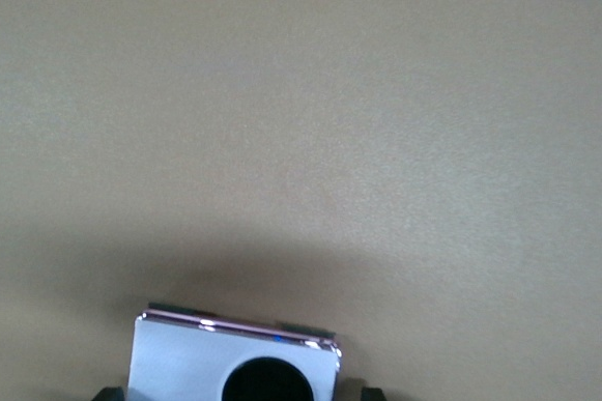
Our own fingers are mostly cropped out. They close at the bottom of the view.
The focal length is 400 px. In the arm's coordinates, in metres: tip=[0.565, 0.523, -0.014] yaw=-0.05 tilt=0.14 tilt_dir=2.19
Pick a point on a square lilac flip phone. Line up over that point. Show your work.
Square lilac flip phone: at (177, 394)
Spot straight below the gripper: (246, 396)
Gap right in the image ~ -0.021 m
Gap up in the image ~ 0.009 m
Image right, in the arm's axes = (cos(yaw), sin(yaw)) = (cos(-0.05), sin(-0.05)) = (0.999, -0.050)
Image up, in the arm's axes = (-sin(yaw), cos(yaw)) = (0.050, 0.999)
Move = gap right * image right + gap up * image up = -0.021 * (0.999, -0.050) + 0.009 * (0.050, 0.999) = (-0.021, 0.010) m
Target = tip + move = (0.565, 0.523) + (-0.021, 0.010) = (0.544, 0.533) m
Length of the move = sqrt((-0.021)**2 + 0.010**2) = 0.023 m
Lined up before the move (within 0.02 m)? 0.023 >= 0.02, so no
